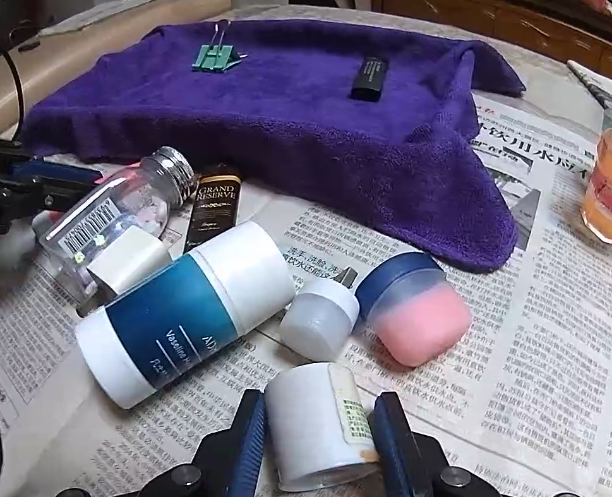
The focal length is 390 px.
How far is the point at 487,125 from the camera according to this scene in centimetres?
24.9

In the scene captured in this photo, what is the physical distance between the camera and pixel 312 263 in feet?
0.55

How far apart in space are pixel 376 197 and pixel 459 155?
42 millimetres

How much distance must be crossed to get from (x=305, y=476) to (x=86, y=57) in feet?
1.78

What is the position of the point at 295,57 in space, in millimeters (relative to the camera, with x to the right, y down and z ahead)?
(-11, -182, 339)

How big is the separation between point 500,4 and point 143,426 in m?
2.12

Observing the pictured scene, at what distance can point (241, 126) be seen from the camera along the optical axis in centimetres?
18.7

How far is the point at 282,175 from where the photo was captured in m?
0.19

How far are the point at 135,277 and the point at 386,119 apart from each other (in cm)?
18.3

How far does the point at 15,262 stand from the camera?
7.29 inches

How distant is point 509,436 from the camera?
108 mm

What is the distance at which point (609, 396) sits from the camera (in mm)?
113

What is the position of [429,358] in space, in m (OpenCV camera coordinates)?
(0.042, 0.037, 0.124)

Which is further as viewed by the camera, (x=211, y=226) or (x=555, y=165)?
(x=555, y=165)

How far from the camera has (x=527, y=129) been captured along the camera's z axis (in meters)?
0.25

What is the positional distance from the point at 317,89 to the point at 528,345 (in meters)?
0.23

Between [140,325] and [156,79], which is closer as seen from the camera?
[140,325]

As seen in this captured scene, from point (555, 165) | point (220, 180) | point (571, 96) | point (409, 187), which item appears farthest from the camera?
point (571, 96)

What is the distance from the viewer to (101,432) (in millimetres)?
118

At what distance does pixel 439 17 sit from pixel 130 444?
2180 mm

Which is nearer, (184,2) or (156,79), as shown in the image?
(156,79)

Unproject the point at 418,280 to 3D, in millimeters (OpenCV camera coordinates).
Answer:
(39, 11, 132)

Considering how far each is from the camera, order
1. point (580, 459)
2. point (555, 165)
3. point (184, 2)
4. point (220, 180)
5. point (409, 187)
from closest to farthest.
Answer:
point (580, 459) → point (409, 187) → point (220, 180) → point (555, 165) → point (184, 2)
